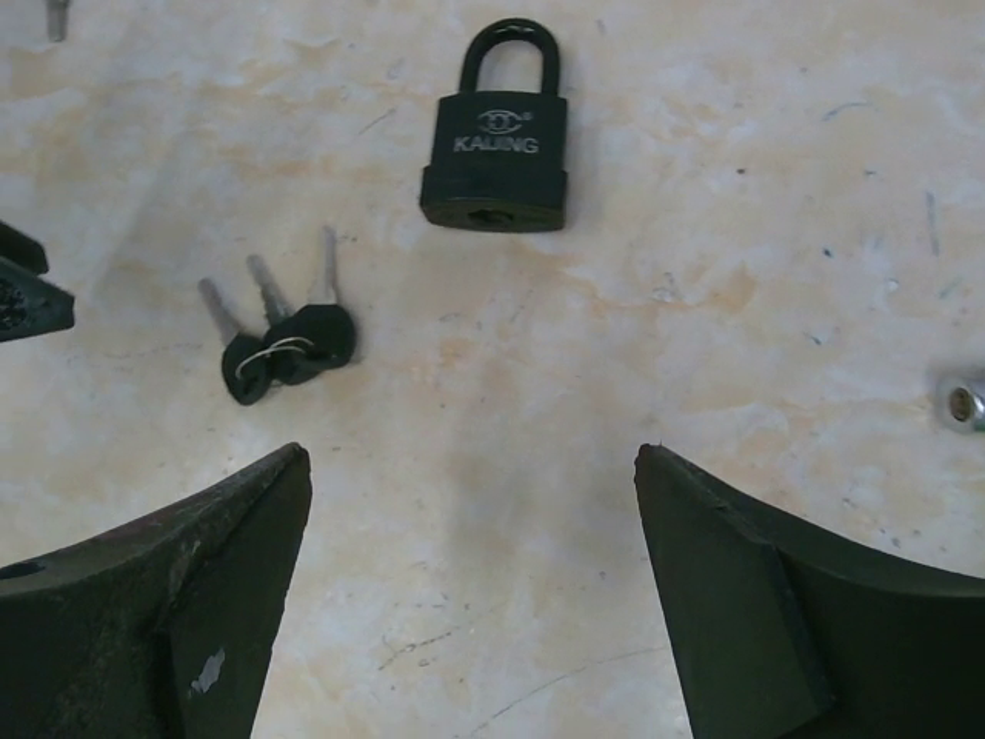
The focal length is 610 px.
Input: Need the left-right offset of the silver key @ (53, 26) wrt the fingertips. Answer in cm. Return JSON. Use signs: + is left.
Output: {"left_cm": 22}
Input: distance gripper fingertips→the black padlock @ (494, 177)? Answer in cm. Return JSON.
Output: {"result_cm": 12}
